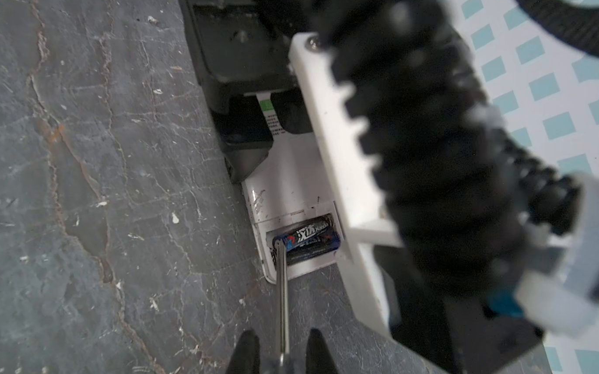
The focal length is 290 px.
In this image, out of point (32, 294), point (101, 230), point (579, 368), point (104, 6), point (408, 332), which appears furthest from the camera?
point (579, 368)

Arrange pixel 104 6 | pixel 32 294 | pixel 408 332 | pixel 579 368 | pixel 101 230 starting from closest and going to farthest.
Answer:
pixel 408 332, pixel 32 294, pixel 101 230, pixel 104 6, pixel 579 368

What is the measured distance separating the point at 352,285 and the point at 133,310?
10.3cm

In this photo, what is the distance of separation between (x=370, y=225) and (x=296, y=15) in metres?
0.062

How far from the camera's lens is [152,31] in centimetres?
17.6

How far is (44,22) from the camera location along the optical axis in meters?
0.140

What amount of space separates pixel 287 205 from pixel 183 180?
0.062m

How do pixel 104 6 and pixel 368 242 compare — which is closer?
pixel 368 242

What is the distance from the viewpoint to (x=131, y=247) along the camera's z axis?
139 mm

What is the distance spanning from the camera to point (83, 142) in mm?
138

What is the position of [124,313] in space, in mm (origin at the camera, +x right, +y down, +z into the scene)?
(-80, 54, 131)

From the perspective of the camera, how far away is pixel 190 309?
149 millimetres

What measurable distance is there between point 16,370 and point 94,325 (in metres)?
0.026

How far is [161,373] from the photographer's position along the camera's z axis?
0.134 metres

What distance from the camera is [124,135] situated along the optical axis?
0.151 m

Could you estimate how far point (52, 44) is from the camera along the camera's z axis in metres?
0.140

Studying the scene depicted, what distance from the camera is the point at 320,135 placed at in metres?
0.087

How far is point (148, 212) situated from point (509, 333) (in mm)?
150

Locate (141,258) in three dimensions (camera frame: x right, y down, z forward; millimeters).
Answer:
(-78, 33, 141)

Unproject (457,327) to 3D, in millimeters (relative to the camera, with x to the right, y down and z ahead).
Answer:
(35, 29, 68)

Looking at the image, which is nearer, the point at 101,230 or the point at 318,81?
the point at 318,81

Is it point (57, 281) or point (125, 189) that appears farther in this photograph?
point (125, 189)
